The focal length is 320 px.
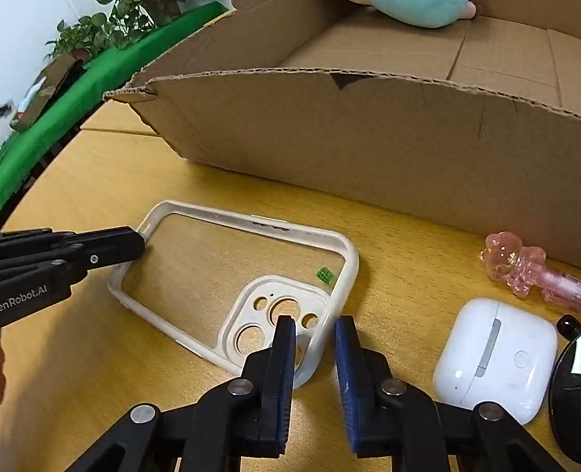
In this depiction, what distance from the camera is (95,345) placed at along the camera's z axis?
168 mm

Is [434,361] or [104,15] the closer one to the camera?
[434,361]

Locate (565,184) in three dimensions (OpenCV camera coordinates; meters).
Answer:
(0.086, -0.017, 0.071)

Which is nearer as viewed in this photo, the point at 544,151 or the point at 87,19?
the point at 544,151

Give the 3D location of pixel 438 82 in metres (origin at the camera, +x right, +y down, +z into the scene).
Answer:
(0.039, -0.042, 0.072)

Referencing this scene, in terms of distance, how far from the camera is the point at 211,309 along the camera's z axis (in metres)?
0.16

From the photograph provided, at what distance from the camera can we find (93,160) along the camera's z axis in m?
0.33

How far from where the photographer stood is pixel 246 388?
0.08 m

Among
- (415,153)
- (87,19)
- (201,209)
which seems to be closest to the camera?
(415,153)

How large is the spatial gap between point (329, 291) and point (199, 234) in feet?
0.30

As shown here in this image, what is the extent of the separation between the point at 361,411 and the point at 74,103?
3.435ft

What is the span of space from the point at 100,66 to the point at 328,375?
4.299 feet

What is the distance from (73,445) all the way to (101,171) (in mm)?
272

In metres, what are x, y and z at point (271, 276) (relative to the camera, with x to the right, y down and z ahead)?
(-0.010, 0.020, 0.156)

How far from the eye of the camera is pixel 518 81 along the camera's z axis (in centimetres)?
17.8

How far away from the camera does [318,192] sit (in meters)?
0.18

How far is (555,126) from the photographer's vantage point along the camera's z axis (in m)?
0.06

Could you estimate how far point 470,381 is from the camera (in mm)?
86

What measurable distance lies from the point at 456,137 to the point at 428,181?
0.03 m

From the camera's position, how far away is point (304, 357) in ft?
0.41

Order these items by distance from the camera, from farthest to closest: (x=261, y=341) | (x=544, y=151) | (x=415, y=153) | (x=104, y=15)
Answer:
1. (x=104, y=15)
2. (x=261, y=341)
3. (x=415, y=153)
4. (x=544, y=151)

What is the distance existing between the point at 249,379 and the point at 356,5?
44.6 cm

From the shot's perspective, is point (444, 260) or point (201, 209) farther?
point (201, 209)
